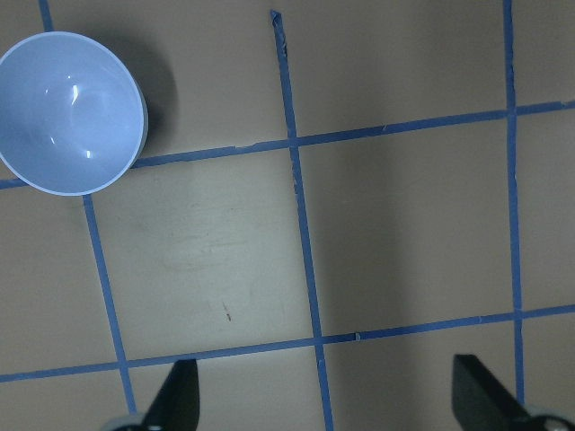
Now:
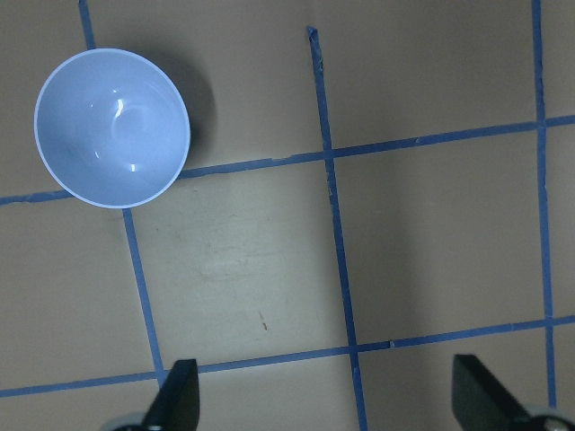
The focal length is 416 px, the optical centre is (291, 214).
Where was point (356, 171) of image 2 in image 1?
[321, 159]
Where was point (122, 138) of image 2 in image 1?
[81, 124]
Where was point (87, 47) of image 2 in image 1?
[44, 30]
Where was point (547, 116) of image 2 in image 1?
[518, 104]
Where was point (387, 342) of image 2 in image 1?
[353, 334]
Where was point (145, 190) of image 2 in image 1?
[101, 178]
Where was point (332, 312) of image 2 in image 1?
[298, 304]
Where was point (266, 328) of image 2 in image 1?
[230, 319]
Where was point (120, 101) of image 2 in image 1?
[77, 86]
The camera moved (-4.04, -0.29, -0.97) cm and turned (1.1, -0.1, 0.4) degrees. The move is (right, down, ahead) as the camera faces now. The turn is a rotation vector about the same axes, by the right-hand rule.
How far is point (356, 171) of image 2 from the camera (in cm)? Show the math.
Match in image 1: (321, 159)
Lens distortion: small
Corrected for the turn = (321, 159) rotated by (-1.1, 0.1, -0.4) degrees = (321, 167)
Parallax in x = 321 - 356 = -35 px
Pixels from centre = 321 - 291 = 30 px
Depth = (focal length × move right - pixels from centre × move ahead) / parallax = (416 × (-4.04) - 30 × (-0.97)) / (-35) = (-1680.64 - (-29.1)) / (-35) = -1651.54 / (-35) = 47.2 cm
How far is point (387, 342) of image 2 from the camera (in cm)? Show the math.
Match in image 1: (353, 334)
Lens distortion: small
Corrected for the turn = (353, 334) rotated by (-1.1, 0.1, -0.4) degrees = (355, 342)
Parallax in x = 355 - 387 = -32 px
Pixels from centre = 355 - 291 = 64 px
Depth = (focal length × move right - pixels from centre × move ahead) / parallax = (416 × (-4.04) - 64 × (-0.97)) / (-32) = (-1680.64 - (-62.08)) / (-32) = -1618.56 / (-32) = 50.6 cm
